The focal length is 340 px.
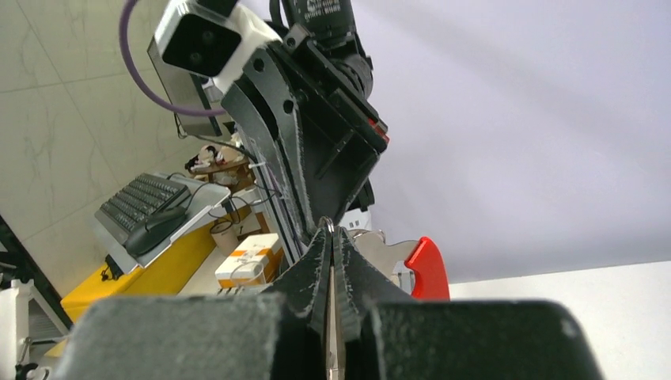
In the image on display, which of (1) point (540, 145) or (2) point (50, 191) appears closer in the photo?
(1) point (540, 145)

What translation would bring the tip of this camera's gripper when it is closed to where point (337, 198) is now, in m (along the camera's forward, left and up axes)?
(0.057, -0.002, 0.015)

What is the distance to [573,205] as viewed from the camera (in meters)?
0.722

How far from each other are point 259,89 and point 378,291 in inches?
6.53

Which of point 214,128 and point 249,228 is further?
point 249,228

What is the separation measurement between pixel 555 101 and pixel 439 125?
214mm

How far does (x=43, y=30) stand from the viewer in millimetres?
2225

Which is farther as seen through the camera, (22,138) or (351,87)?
(22,138)

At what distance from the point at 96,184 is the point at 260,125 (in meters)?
2.812

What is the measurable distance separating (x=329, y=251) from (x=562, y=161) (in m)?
0.743

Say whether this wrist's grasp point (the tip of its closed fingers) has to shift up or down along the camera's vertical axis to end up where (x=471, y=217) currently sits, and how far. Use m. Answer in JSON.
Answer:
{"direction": "down", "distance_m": 0.038}

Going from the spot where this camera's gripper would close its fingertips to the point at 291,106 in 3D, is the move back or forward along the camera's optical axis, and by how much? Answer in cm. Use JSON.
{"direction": "forward", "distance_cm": 5.5}

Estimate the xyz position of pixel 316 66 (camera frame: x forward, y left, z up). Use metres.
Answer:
(0.220, 0.012, 0.081)

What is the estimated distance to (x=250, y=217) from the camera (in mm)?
3063

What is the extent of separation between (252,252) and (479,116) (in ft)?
3.523

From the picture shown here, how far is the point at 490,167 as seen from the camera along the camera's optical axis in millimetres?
717

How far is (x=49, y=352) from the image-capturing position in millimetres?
2125

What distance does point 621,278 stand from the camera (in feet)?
2.214

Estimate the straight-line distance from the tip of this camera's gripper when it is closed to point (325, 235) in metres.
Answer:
0.020

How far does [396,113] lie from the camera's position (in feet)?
2.309

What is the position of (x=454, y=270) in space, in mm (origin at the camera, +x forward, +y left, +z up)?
(839, -292, -191)

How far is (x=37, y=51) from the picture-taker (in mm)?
2179

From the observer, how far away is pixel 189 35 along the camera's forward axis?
20.9 cm

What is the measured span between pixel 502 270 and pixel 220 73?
0.798m

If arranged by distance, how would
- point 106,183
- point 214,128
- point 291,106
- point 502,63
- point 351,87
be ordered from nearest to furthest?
point 291,106, point 351,87, point 214,128, point 502,63, point 106,183

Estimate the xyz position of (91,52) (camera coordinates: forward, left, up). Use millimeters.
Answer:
(2523, 1828, 1047)

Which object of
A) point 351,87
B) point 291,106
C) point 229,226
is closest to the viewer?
point 291,106
